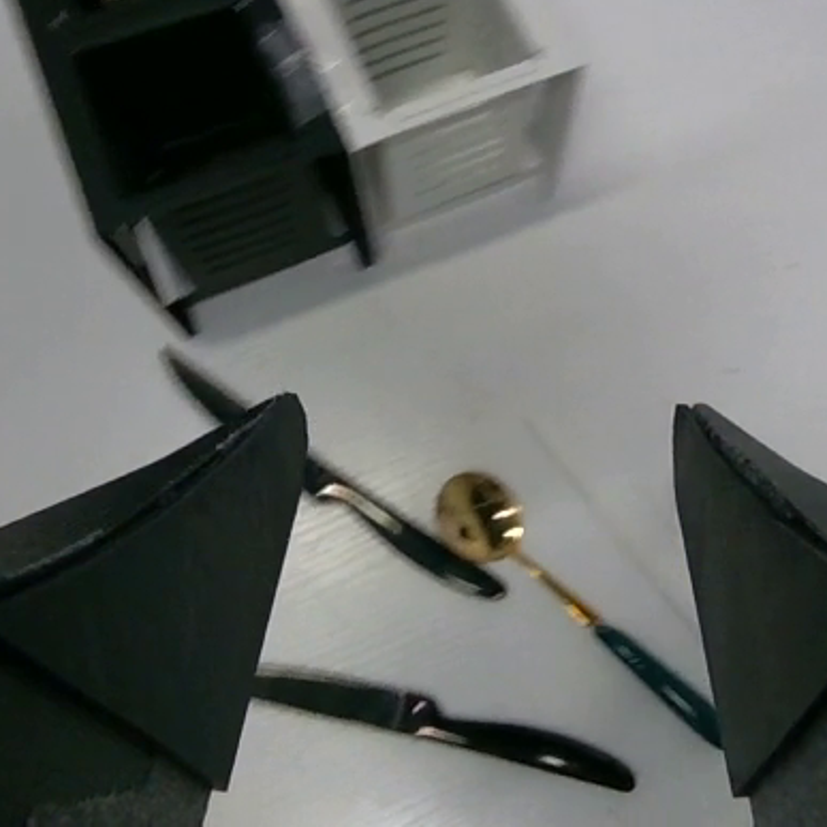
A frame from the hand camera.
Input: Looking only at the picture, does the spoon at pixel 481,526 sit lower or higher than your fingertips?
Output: lower
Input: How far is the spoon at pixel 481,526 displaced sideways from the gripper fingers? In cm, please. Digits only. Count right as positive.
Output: -1.3
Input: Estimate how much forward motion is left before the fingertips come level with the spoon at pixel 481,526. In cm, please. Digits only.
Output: 10.0
